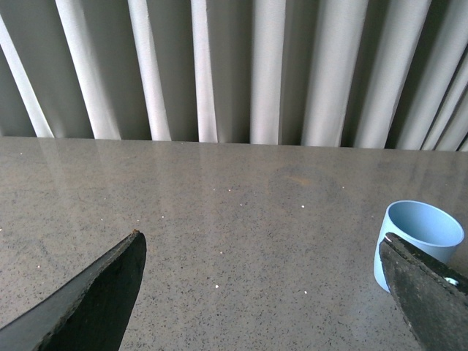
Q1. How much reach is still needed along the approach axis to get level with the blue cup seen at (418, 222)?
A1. About 8.3 in along the axis.

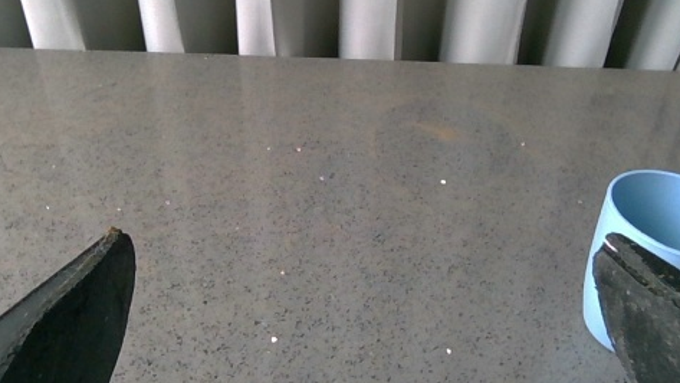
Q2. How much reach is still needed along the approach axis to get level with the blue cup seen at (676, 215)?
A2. About 8.2 in along the axis.

